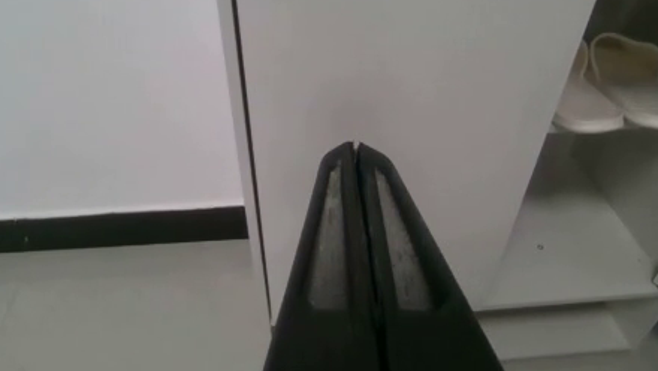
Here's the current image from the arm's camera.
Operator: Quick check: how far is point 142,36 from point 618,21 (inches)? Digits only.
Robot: 23.5
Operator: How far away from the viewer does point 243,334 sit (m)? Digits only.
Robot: 0.691
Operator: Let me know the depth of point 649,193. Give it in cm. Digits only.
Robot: 61.0
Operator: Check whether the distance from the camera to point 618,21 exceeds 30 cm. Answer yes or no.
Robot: yes
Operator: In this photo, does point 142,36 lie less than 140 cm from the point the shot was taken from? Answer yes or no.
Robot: yes
